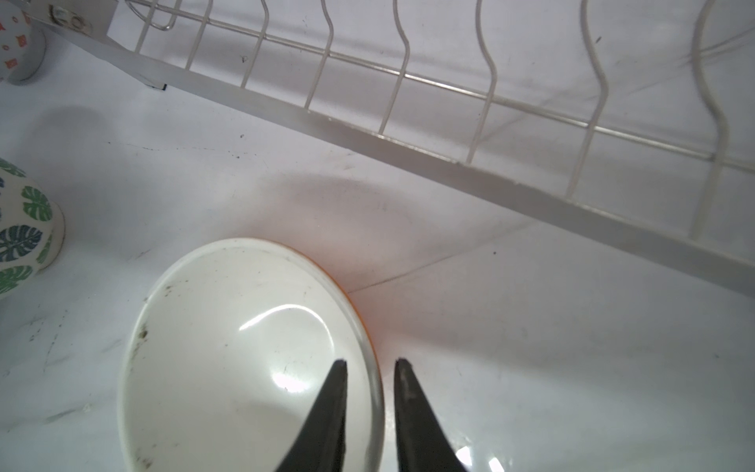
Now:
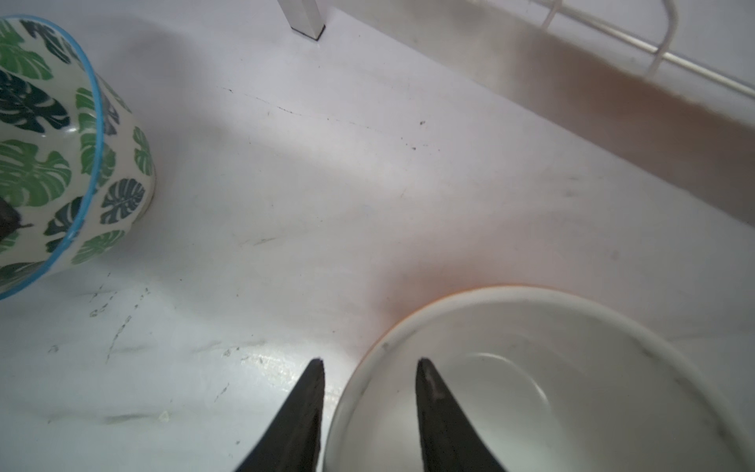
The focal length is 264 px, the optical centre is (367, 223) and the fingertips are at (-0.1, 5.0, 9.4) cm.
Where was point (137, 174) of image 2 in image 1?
[29, 221]
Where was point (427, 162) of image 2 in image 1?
[248, 166]
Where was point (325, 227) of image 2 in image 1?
[183, 233]
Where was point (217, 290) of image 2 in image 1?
[114, 300]
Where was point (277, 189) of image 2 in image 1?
[148, 211]
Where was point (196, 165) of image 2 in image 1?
[91, 206]
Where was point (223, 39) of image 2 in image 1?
[100, 103]
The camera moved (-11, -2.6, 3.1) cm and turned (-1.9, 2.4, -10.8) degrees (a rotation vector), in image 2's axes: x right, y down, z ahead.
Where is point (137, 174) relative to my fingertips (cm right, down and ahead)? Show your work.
In image 1: (29, 221)
Lens distortion: small
With the camera's turn undone = (29, 221) rotated by (1.9, -2.4, 10.8) degrees = (4, 144)
Shift in x = 4 - 137 = -133 px
Pixels from centre = 4 - 367 = -363 px
Depth = (focal length * move right - pixels from centre * move ahead) / shift = (264 * (-11) - (-363) * 3.1) / (-133) = (-2904 - (-1125.3)) / (-133) = -1778.7 / (-133) = 13.4 cm
Right of the camera: about -11.7 cm
Down from the camera: about -2.3 cm
Offset = (right, down, depth) - fingertips = (-11.7, -2.3, 13.4) - (-0.1, 5.0, 9.4) = (-11.6, -7.3, 4.0) cm
Would closing now pinch that exact spot? no
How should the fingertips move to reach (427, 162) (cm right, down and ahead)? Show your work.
In image 1: (248, 166)
Lens distortion: small
With the camera's turn undone = (248, 166) rotated by (1.9, -2.4, 10.8) degrees = (247, 133)
Shift in x = 247 - 427 = -180 px
Pixels from centre = 247 - 367 = -120 px
Depth = (focal length * move right - pixels from centre * move ahead) / shift = (264 * (-11) - (-120) * 3.1) / (-180) = (-2904 - (-372)) / (-180) = -2532 / (-180) = 14.1 cm
Right of the camera: about 3.2 cm
Down from the camera: about -3.1 cm
Offset = (right, down, depth) - fingertips = (3.2, -3.1, 14.1) - (-0.1, 5.0, 9.4) = (3.3, -8.1, 4.7) cm
Would closing now pinch that exact spot? no
